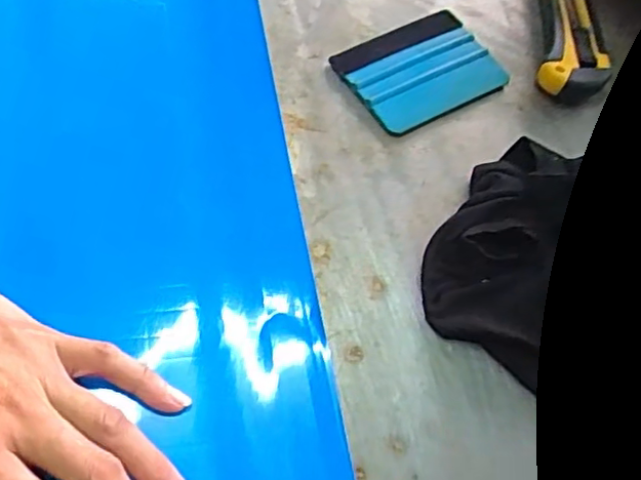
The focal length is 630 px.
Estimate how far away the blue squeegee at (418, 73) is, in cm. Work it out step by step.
Edge pixels: (358, 99), (480, 42)
True size ~ 8.7 cm
Size in the image = sqrt((480 - 358)**2 + (99 - 42)**2) = 135 px
Distance from the camera = focal length * true size / size in the image = 630 * 8.7 / 135 = 40.6 cm
